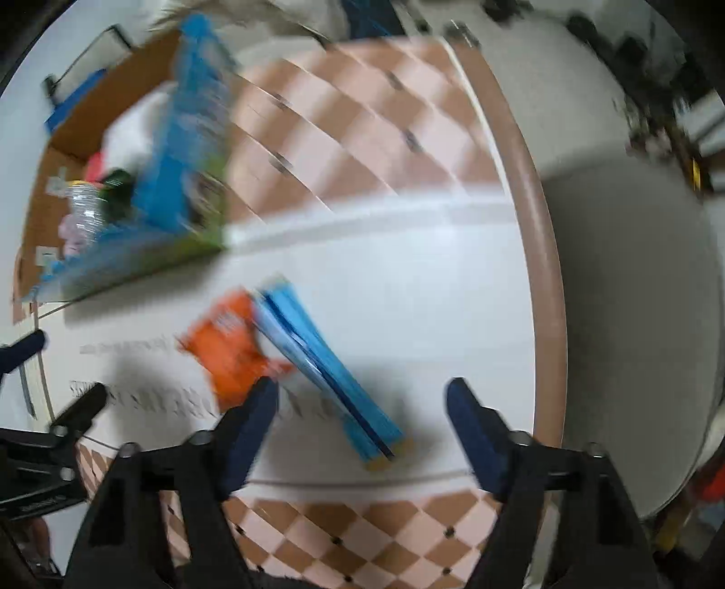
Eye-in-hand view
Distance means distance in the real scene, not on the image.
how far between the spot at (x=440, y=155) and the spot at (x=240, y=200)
8.4 in

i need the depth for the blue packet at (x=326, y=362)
9.8 in

